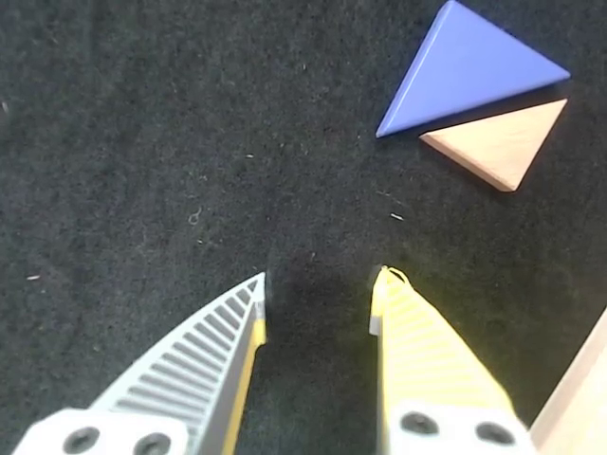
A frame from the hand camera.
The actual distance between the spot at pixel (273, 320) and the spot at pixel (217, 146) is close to 5.9 centimeters.
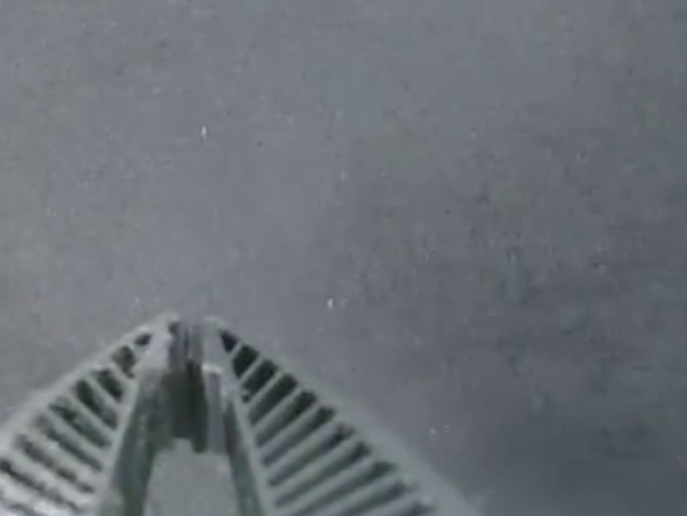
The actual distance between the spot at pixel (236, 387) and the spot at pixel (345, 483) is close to 2.5 centimeters.
